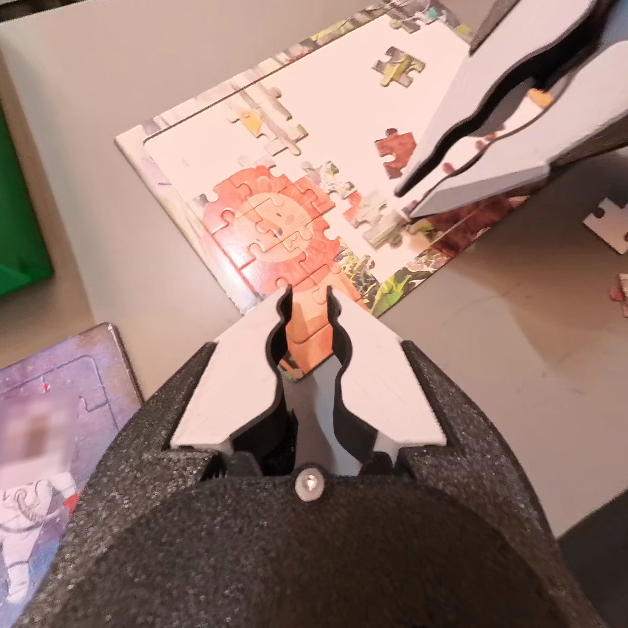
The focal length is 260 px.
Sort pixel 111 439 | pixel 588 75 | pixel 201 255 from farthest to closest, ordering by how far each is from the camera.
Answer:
pixel 201 255
pixel 111 439
pixel 588 75

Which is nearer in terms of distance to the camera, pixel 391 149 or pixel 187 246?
pixel 187 246

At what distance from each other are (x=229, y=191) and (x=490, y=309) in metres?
0.194

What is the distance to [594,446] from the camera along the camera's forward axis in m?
0.155

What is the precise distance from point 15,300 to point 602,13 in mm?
317

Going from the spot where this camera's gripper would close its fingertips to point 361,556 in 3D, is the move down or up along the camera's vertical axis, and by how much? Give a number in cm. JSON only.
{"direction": "down", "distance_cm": 5.4}

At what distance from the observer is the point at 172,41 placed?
0.705 feet

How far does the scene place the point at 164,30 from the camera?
0.218 metres

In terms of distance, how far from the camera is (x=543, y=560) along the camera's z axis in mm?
45

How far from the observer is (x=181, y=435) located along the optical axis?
64mm

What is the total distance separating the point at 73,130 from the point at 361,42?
23.7 centimetres

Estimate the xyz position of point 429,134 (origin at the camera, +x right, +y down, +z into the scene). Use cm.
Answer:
(6.1, -9.5, 13.9)

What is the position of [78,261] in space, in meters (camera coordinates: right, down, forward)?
(-0.151, -0.033, 0.169)

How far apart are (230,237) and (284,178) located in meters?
0.059

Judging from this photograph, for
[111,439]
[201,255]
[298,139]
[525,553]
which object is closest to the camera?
[525,553]

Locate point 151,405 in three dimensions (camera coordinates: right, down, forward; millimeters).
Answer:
(-44, 25, 71)

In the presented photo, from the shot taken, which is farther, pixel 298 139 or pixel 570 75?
pixel 298 139

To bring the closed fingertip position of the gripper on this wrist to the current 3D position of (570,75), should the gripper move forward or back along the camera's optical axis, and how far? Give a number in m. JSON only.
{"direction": "back", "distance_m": 0.050}

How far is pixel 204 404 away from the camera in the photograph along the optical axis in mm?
72

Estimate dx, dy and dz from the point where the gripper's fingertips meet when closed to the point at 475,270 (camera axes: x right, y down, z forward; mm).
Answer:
(109, -15, 26)

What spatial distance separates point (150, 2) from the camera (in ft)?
0.735

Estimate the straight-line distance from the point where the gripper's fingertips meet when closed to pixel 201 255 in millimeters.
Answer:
80

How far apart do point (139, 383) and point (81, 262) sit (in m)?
0.089

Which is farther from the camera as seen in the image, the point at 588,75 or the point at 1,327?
the point at 1,327

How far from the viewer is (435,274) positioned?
0.177m

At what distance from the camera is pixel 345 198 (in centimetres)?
18.8

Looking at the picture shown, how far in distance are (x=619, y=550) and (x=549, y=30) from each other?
9.37 inches
